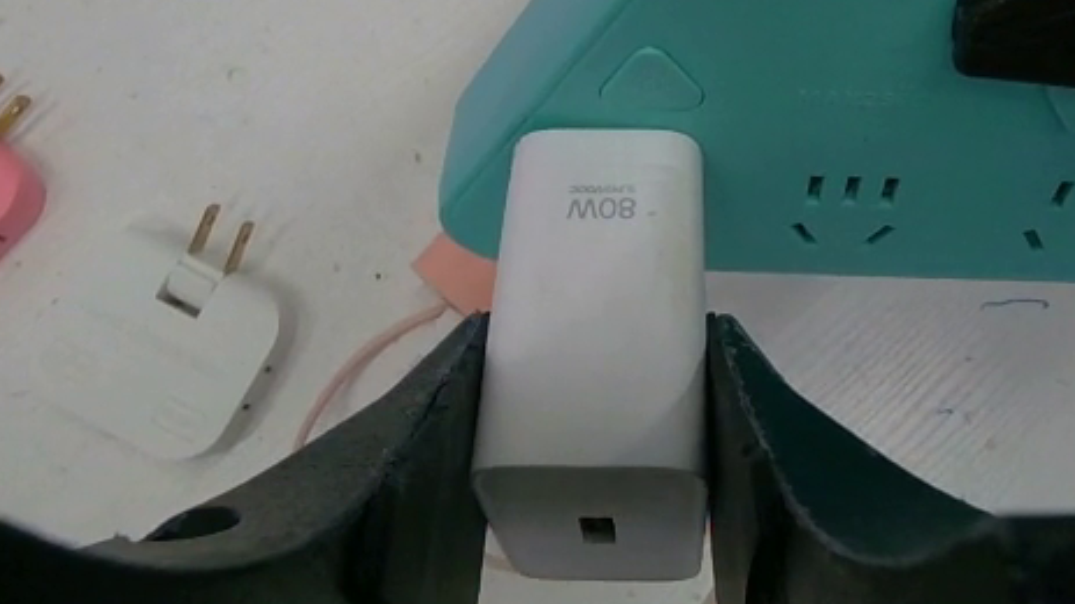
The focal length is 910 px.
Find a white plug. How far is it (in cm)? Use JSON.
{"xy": [159, 354], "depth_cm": 26.7}
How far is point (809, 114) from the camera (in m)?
0.14
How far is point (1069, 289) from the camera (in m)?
0.31
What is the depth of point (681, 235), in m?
0.13
